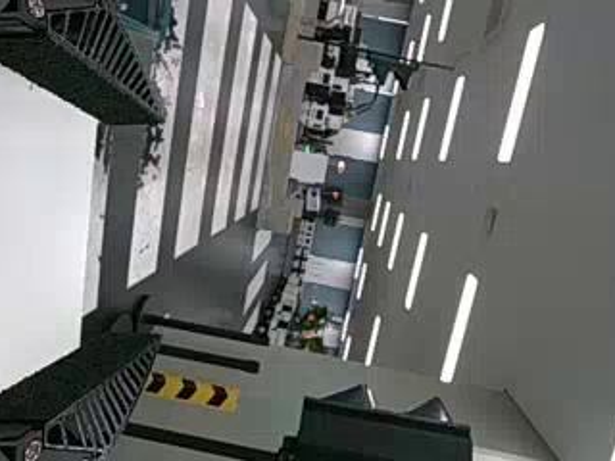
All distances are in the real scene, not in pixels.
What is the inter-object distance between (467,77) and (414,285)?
10.361 ft

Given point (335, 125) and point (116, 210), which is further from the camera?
point (335, 125)

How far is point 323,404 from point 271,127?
5.232 meters

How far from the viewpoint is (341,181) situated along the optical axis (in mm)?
13417

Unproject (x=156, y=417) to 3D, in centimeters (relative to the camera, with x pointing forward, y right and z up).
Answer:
(250.7, -90.6, -113.0)

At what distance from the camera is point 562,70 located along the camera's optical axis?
3215mm

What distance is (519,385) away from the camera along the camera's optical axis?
2.959 meters

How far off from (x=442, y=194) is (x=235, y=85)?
3394mm

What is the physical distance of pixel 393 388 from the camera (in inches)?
113.88

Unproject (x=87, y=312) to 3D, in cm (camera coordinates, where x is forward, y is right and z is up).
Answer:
(215.1, -113.5, -42.2)

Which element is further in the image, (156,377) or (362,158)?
(362,158)

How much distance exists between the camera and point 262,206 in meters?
6.776

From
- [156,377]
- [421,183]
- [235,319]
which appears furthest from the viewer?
[421,183]

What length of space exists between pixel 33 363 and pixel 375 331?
863.4 centimetres

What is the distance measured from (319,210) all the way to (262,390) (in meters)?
11.062

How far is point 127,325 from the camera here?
8.471ft

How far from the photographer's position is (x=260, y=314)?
967.9 centimetres

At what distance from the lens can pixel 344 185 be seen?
13418 mm

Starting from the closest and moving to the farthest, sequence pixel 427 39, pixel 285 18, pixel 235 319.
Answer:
pixel 285 18 → pixel 235 319 → pixel 427 39

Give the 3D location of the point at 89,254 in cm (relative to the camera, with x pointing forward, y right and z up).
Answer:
(205.4, -107.4, -11.8)

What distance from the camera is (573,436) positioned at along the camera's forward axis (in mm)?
2301

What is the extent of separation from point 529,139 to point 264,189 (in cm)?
411.1

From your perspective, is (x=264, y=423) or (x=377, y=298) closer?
(x=264, y=423)
